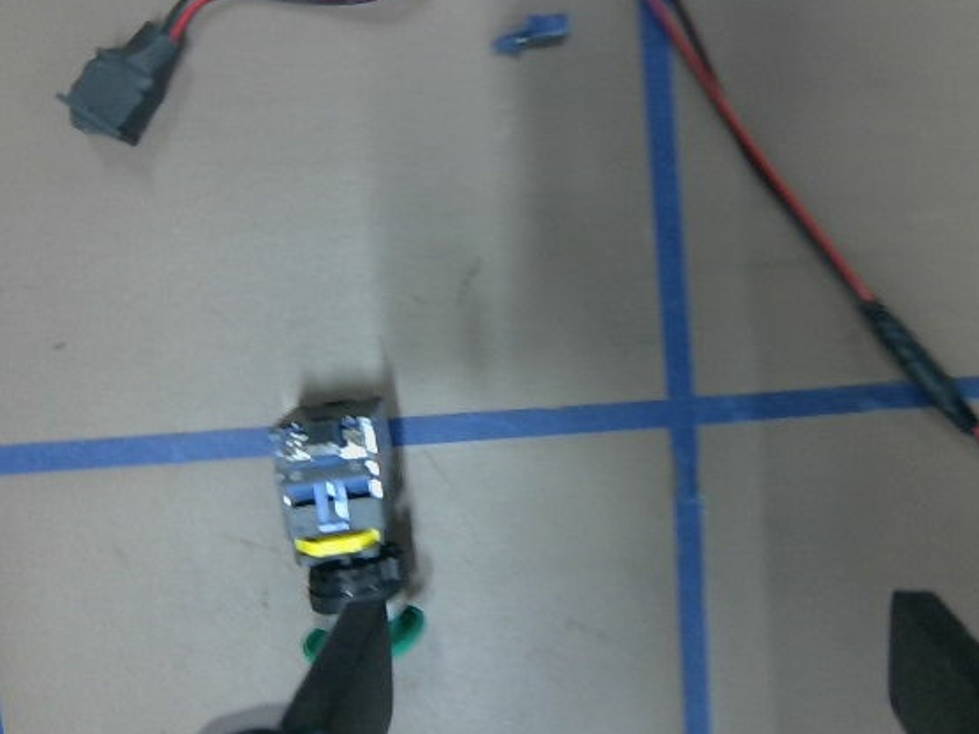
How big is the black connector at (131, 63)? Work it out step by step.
Physical size: about 3.8 cm
Edge pixels: (90, 132), (155, 24)
Apparent size = sqrt((155 - 90)^2 + (132 - 24)^2) = 126 px
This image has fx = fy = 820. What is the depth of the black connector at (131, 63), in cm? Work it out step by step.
Depth = focal length * physical size / apparent size = 820 * 3.8 / 126 = 24.7 cm
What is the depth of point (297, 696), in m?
0.114
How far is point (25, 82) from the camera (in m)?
0.256
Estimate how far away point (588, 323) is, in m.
0.281
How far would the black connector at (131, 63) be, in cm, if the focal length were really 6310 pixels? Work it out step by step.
Depth = focal length * physical size / apparent size = 6310 * 3.8 / 126 = 190.3 cm
